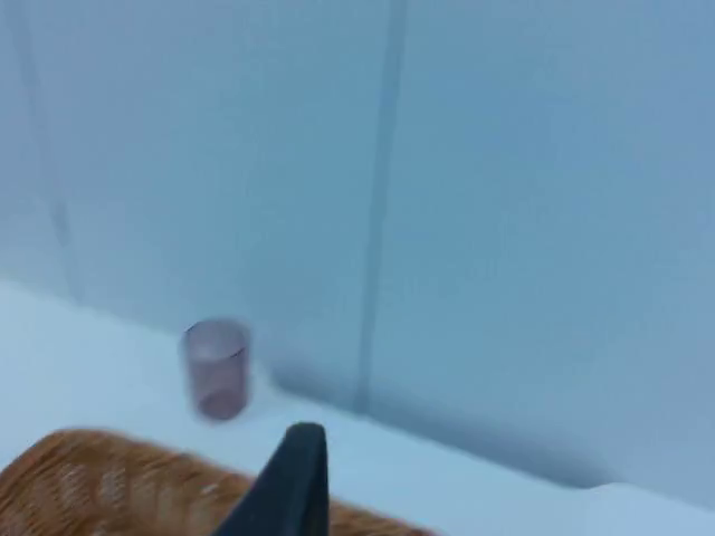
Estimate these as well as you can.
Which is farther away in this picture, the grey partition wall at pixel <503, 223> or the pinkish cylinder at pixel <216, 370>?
The pinkish cylinder
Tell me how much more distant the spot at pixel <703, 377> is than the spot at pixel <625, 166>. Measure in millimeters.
Approximately 80 millimeters
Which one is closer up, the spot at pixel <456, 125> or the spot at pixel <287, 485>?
The spot at pixel <287, 485>
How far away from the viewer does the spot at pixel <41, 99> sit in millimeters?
Approximately 754 millimeters
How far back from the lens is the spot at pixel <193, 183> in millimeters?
Approximately 730 millimeters
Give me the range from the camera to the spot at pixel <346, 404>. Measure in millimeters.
Approximately 830 millimeters
